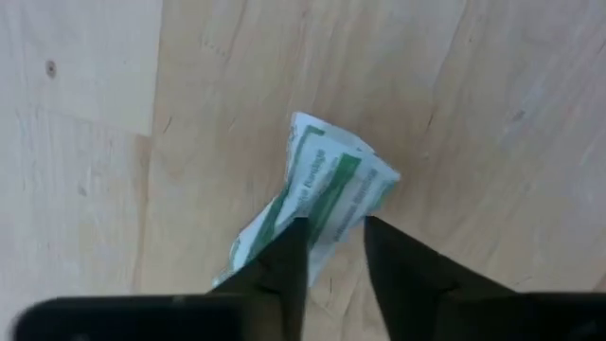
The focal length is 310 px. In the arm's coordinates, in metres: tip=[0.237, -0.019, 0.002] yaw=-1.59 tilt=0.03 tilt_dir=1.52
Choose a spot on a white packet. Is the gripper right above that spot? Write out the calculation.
White packet: pixel (342, 180)
Going straight down, the gripper lands at: (333, 227)
Error right in the picture: about 0.003 m
Error up in the picture: about 0.019 m
Picture right, in the arm's axes = (cos(yaw), sin(yaw)) = (cos(-1.59), sin(-1.59)) = (-0.019, -1.000)
Picture up, in the arm's axes = (-sin(yaw), cos(yaw)) = (1.000, -0.019)
Move = error right * picture right + error up * picture up = 0.003 * (-0.019, -1.000) + 0.019 * (1.000, -0.019) = (0.019, -0.003) m
New position = tip + move = (0.237, -0.019) + (0.019, -0.003) = (0.256, -0.022) m
Length of the move = sqrt(0.019^2 + (-0.003)^2) = 0.019 m
Lined up (within 0.02 m)? 0.019 < 0.02, so yes
